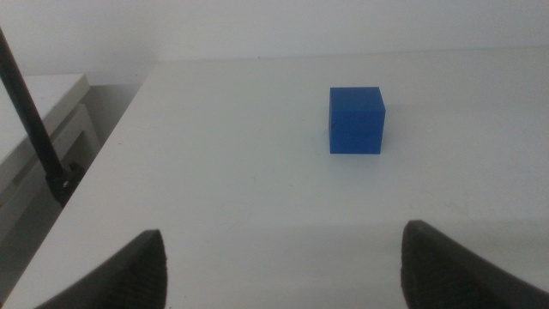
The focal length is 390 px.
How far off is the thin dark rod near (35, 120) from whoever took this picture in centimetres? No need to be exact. 40
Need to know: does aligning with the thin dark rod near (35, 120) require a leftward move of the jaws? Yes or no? Yes.
